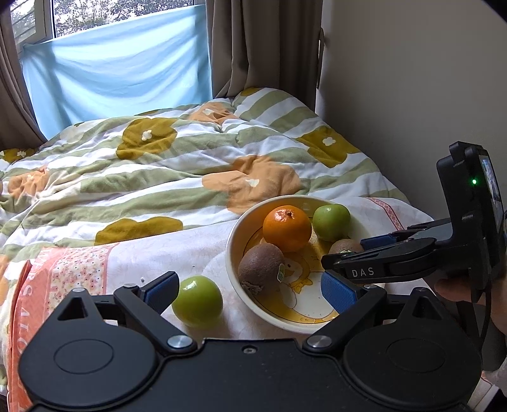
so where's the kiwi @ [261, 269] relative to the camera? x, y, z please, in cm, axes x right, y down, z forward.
1.2, 5.2, 24.6
